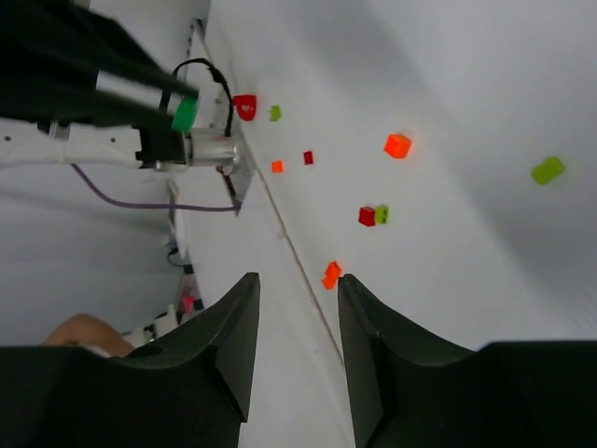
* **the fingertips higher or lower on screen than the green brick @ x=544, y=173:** lower
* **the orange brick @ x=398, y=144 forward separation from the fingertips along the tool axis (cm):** 17.6
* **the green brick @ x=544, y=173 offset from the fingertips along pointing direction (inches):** 3.5
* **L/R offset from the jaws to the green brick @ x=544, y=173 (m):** right 0.151
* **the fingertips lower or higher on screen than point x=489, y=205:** lower
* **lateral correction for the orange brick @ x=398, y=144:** right
